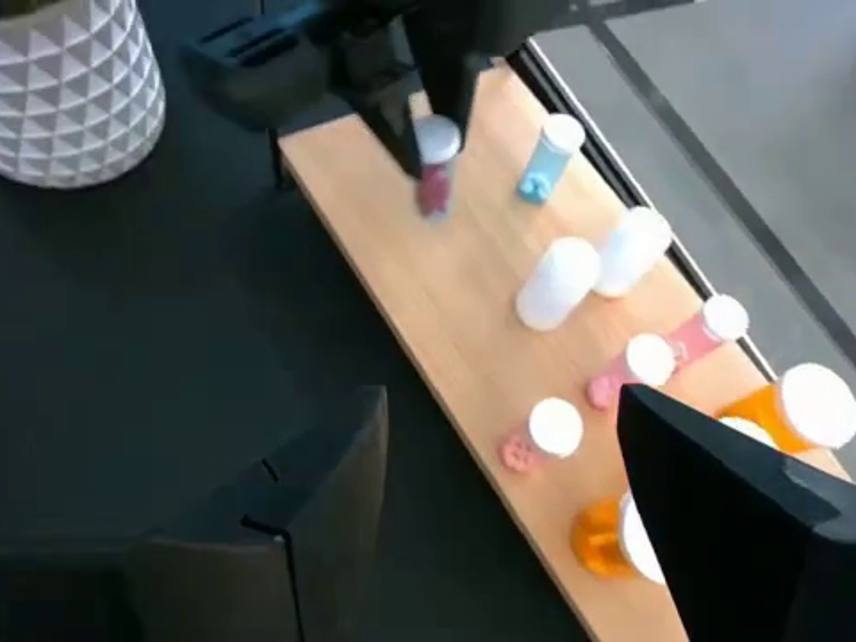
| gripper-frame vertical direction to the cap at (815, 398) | down |
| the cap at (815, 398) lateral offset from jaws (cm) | right by 17.6 |
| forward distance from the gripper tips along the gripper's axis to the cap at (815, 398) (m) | 0.176 |
